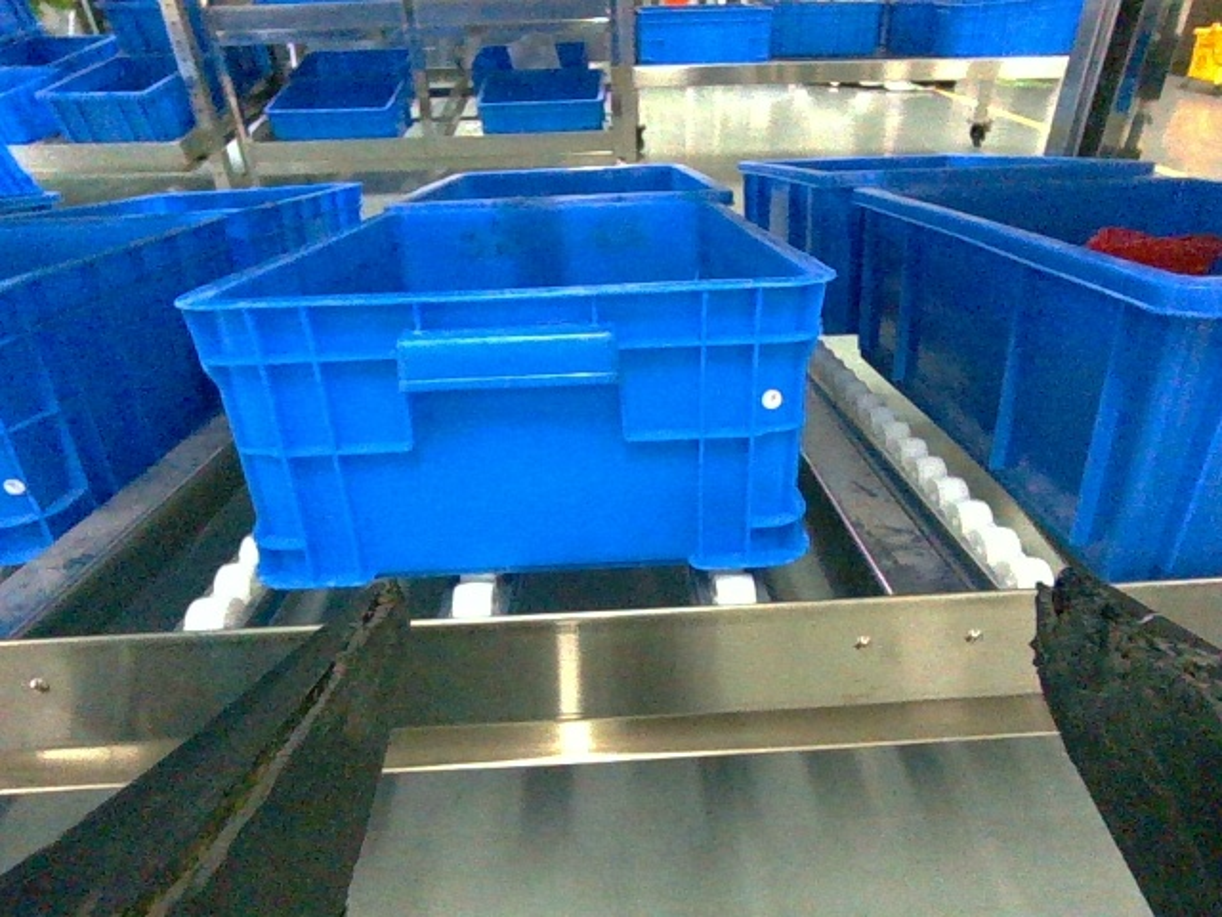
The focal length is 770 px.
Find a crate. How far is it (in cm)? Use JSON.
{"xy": [506, 386], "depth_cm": 36.7}
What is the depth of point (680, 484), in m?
0.41
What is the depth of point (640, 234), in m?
0.76
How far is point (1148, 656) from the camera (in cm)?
8.2
